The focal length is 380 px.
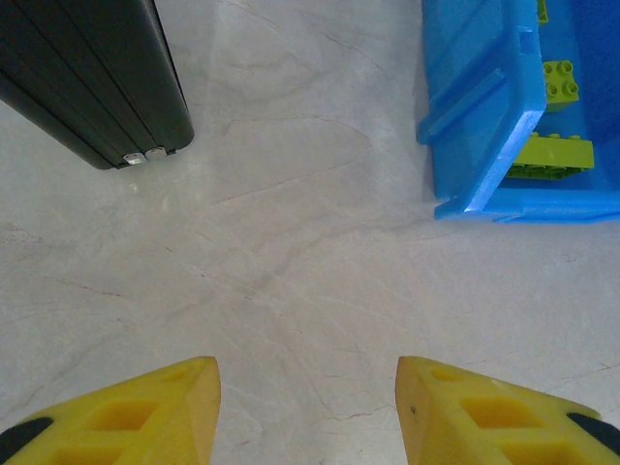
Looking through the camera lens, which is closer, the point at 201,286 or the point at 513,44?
the point at 513,44

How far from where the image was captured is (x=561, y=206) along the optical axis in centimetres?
22.1

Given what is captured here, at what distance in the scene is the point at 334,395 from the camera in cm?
24.4

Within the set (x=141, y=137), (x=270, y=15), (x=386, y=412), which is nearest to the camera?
(x=141, y=137)

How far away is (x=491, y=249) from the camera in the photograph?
10.72 inches

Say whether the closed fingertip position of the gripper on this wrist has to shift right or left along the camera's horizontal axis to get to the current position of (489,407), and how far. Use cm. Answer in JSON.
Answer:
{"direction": "right", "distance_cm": 3.4}

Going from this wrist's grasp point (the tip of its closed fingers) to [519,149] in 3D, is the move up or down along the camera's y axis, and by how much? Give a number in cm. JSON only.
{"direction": "up", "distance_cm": 7.5}

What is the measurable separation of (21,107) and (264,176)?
0.139 m

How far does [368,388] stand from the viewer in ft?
0.812

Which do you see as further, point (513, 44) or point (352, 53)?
point (352, 53)

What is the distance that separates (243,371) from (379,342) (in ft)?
0.296

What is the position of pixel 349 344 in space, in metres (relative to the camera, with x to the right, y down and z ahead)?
(0.029, 0.073, 0.250)

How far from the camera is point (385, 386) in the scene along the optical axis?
249 millimetres

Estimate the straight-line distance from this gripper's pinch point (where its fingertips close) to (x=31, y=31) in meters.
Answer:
0.127

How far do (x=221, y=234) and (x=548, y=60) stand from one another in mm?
286

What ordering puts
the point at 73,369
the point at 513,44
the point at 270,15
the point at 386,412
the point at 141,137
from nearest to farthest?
the point at 513,44 → the point at 141,137 → the point at 73,369 → the point at 386,412 → the point at 270,15

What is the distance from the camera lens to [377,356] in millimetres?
251

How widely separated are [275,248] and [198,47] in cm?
15.0

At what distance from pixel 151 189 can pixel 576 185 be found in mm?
300

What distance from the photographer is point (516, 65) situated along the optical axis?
167 millimetres

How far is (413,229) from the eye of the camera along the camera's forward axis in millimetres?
266

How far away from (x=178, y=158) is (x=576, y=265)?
0.972 ft

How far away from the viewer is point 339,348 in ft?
0.815

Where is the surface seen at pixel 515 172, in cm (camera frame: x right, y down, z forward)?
(15.1, -4.4, 27.0)

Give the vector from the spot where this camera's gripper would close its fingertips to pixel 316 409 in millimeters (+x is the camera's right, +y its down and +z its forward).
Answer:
(7, 77, 149)

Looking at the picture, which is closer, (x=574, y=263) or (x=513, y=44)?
(x=513, y=44)

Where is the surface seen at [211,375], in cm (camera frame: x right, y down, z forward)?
(-2.1, 3.2, 8.6)
